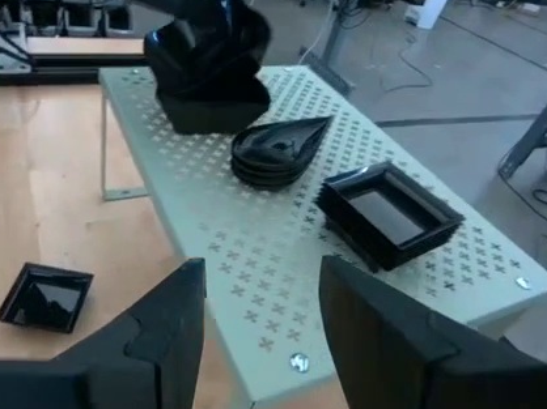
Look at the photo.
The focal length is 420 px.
<question>Between the teardrop plates seen at (278, 150) and the square plate seen at (389, 213), how far is it?</question>
<answer>about 0.087 metres</answer>
<question>Judging by the image, how wide do you think the square plate is?</question>
<answer>about 0.063 metres</answer>
<question>what depth is the square plate at</question>
<answer>about 0.244 metres</answer>
<question>Guess how far the teardrop plates is from the lens.</question>
<answer>about 0.293 metres</answer>
